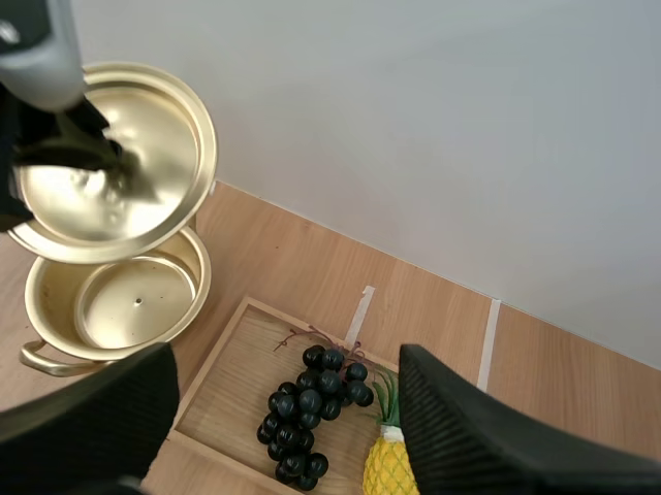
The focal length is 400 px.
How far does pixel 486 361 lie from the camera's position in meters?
0.486

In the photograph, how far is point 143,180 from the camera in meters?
0.313

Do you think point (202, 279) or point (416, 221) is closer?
point (202, 279)

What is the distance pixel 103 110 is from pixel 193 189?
104mm

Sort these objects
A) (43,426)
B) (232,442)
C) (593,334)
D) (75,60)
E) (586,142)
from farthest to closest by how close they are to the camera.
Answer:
(593,334) → (232,442) → (586,142) → (75,60) → (43,426)

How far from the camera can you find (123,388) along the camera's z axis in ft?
0.286

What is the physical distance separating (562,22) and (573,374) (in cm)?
41.2

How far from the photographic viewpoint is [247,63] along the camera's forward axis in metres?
0.385

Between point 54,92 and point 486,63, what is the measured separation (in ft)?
0.924

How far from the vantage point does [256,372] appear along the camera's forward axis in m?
0.426

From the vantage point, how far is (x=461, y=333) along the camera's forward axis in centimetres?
50.0

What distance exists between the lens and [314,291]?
0.497 metres

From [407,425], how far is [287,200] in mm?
454

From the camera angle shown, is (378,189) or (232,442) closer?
(232,442)

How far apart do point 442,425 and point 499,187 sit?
0.353m

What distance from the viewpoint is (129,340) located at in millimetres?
423

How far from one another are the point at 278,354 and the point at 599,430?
1.261ft

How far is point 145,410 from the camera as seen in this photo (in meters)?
0.097

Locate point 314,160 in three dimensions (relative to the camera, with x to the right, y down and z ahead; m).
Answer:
(-0.021, -0.104, 0.457)

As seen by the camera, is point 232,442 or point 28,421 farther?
point 232,442

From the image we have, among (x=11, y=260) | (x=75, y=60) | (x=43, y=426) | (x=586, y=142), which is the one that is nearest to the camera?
(x=43, y=426)

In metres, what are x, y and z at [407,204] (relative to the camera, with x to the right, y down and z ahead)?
(0.085, -0.053, 0.457)

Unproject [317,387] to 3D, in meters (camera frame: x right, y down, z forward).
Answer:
(-0.015, 0.128, 0.376)
